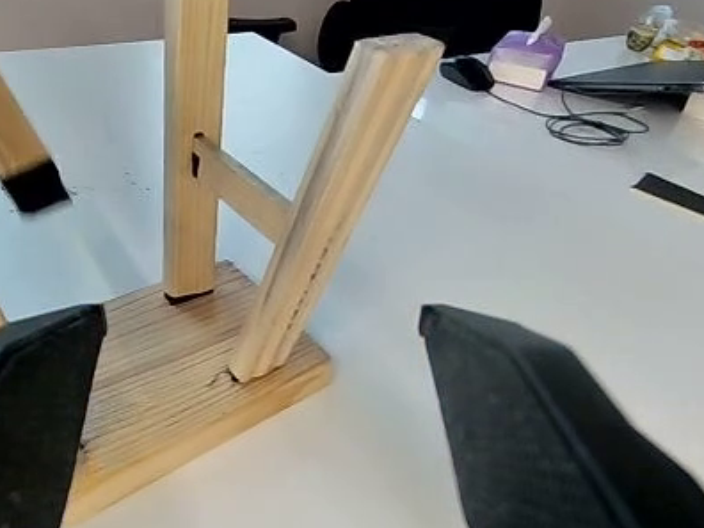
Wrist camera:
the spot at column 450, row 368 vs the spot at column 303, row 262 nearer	spot at column 450, row 368
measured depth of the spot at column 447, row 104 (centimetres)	82.0
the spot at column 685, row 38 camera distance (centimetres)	109.5
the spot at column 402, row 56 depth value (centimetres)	20.0
